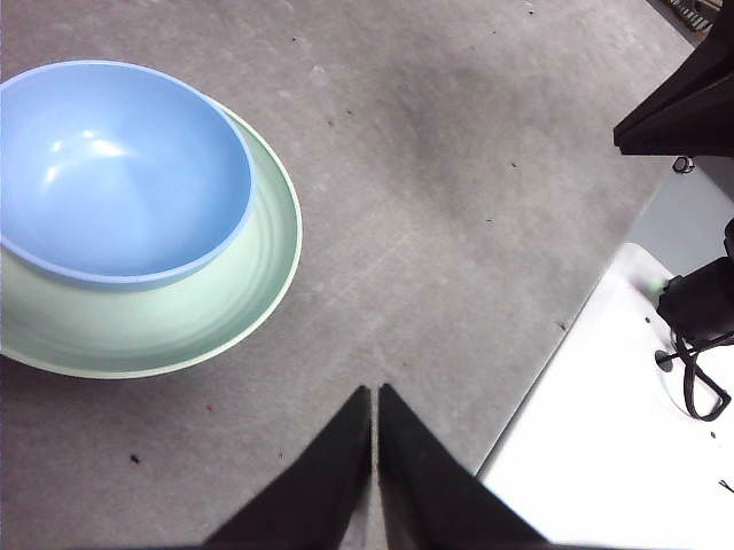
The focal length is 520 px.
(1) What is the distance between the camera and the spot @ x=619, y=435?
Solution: 40.0 cm
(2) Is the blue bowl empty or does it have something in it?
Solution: The blue bowl is empty.
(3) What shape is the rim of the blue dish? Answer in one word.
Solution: Round
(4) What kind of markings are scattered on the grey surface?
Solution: small dark specks
